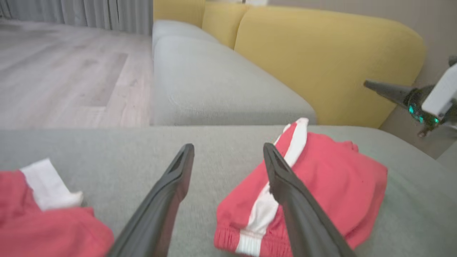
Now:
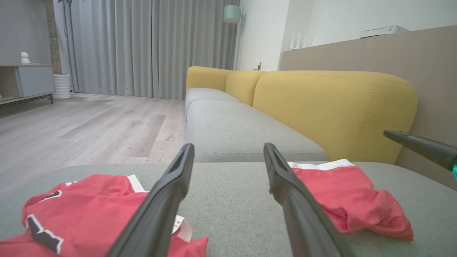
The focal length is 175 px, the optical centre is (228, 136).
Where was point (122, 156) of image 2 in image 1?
[73, 106]
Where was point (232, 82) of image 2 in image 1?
[211, 16]
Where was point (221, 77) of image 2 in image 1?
[197, 8]
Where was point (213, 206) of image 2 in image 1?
[186, 214]
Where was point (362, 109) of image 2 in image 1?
[368, 65]
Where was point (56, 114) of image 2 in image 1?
out of view
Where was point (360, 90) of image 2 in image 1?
[371, 41]
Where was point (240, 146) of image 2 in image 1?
[221, 103]
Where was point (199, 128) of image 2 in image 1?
[168, 74]
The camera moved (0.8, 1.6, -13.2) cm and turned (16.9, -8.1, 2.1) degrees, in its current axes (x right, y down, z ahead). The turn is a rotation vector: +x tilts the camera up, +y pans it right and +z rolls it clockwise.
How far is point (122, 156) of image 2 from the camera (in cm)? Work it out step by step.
Match in image 1: (73, 106)
Lens distortion: too large to triangulate
Depth by eye ~ 114.3 cm
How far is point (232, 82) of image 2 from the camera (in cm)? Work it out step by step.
Match in image 1: (211, 16)
Lens distortion: small
With the camera's turn undone = (211, 16) rotated by (-16.9, 8.1, -2.1) degrees = (234, 81)
Shift in x = 234 - 232 = 2 px, too small to triangulate
Depth by eye ~ 234.9 cm
